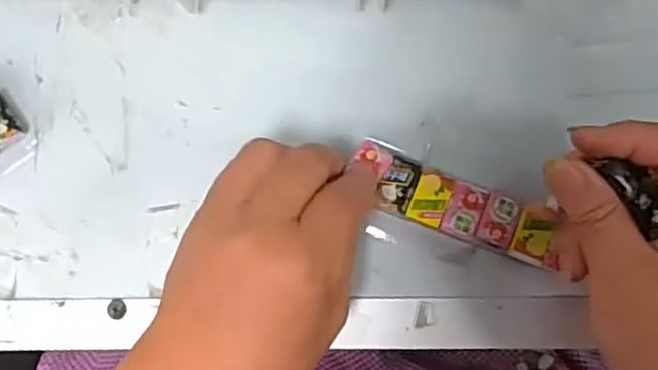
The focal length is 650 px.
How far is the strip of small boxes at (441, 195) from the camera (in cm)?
30.7
